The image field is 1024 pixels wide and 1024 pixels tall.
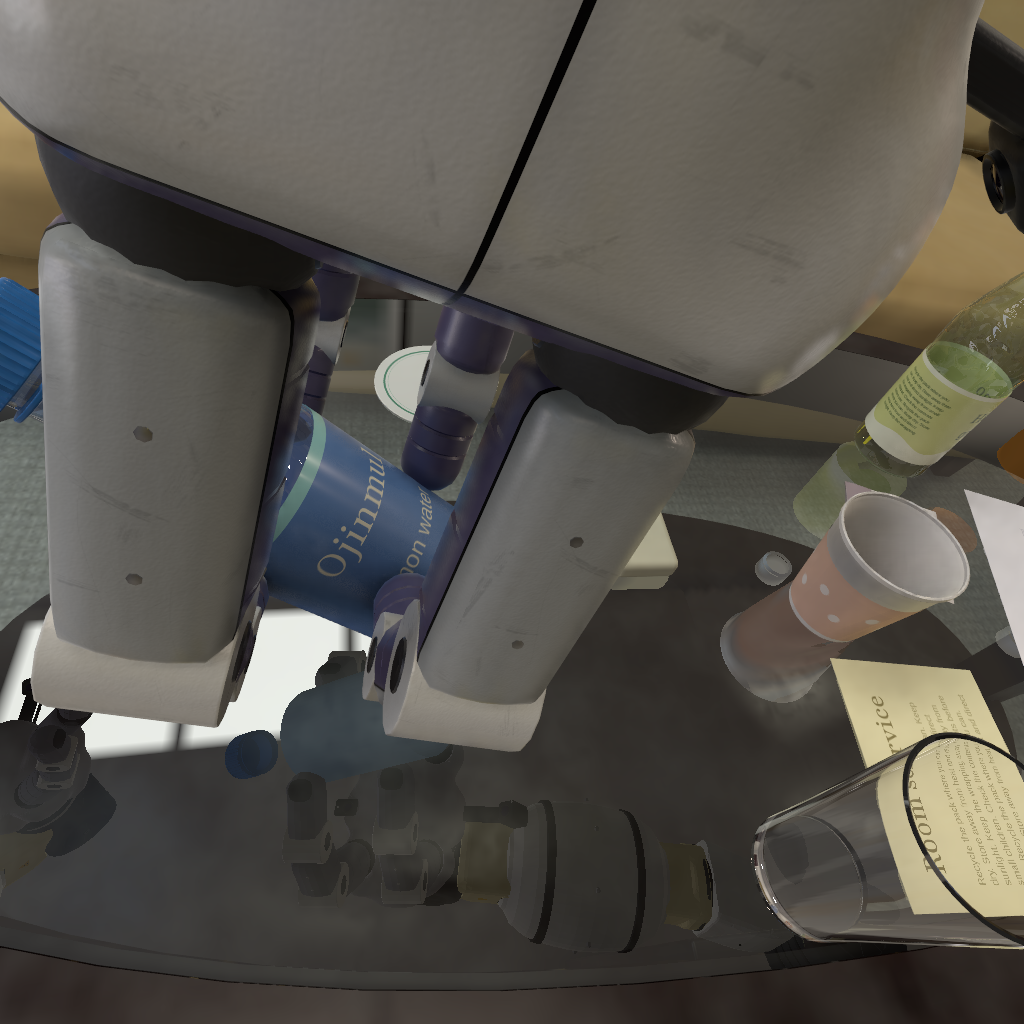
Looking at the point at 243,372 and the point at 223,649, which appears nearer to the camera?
the point at 243,372

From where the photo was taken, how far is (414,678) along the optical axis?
11.2 cm

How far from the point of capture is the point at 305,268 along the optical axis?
71mm

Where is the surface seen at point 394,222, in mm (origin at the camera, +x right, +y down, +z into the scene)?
(-10, -24, 49)

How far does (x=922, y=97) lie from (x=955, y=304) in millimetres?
1108

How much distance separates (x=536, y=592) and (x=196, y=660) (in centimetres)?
5.6

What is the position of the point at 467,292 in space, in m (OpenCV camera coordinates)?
(-0.004, -0.021, 0.057)

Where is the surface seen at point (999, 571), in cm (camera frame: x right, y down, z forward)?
(36.9, 4.5, 45.1)

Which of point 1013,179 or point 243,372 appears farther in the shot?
point 1013,179

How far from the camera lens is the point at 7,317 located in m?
0.148

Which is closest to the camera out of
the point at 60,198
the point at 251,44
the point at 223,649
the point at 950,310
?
the point at 251,44

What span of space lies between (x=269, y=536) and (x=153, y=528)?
20 mm

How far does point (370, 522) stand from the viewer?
0.673ft

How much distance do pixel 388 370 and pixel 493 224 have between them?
43.9 cm

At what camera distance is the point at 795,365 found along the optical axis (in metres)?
0.063

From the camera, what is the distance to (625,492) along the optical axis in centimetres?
8.6

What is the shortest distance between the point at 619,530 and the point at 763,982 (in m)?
0.290

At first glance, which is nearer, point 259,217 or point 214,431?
point 259,217

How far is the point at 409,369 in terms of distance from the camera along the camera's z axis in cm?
47.2

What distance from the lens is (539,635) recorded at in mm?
102

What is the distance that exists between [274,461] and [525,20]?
0.212 ft

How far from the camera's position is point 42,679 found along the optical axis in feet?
0.308

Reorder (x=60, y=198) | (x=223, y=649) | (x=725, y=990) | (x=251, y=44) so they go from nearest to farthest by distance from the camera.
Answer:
(x=251, y=44) < (x=60, y=198) < (x=223, y=649) < (x=725, y=990)
